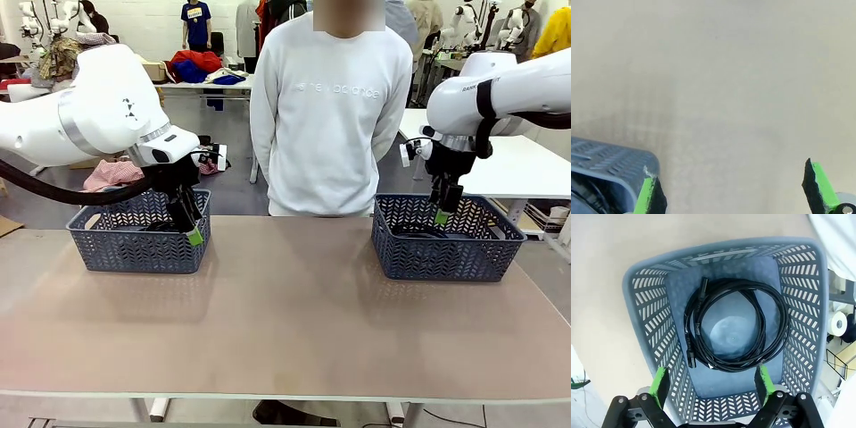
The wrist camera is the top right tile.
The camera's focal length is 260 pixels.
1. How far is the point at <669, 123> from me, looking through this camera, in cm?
33.1 centimetres.
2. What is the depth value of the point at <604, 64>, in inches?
12.9 inches.
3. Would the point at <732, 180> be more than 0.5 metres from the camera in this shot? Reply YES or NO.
NO.
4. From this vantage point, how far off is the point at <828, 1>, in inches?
12.2 inches.
